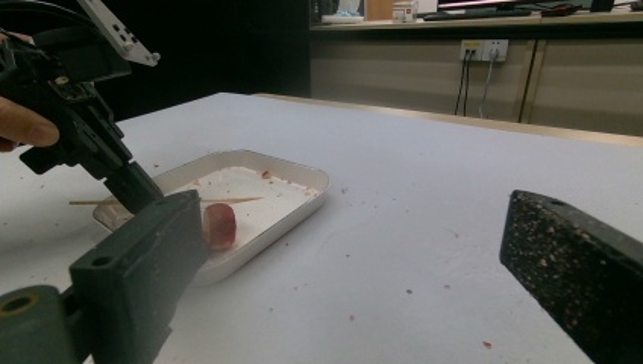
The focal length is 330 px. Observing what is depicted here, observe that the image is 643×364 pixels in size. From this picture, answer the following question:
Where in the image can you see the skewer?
[231,202]

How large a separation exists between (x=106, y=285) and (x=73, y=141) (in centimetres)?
20.9

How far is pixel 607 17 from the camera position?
1.063 metres

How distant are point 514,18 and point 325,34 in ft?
2.742

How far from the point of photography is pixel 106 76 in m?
0.220

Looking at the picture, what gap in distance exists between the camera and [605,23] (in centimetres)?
107.9

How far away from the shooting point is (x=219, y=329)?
6.69 inches

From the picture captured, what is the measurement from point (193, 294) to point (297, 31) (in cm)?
138.2

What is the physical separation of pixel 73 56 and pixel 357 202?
220 millimetres

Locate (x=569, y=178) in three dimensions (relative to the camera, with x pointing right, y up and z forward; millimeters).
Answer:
(213, 3, 281)

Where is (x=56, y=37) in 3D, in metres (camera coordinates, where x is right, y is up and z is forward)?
(-0.164, 0.089, 0.203)

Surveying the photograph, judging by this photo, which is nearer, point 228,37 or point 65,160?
point 65,160

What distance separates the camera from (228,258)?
19.3cm

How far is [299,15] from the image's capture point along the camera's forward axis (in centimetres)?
137.5

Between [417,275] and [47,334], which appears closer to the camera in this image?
[47,334]

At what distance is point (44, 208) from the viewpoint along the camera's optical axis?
30.0 centimetres

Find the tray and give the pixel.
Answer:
[304, 199]

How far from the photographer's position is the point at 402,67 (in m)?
1.497

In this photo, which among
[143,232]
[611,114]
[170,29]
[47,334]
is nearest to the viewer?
[47,334]
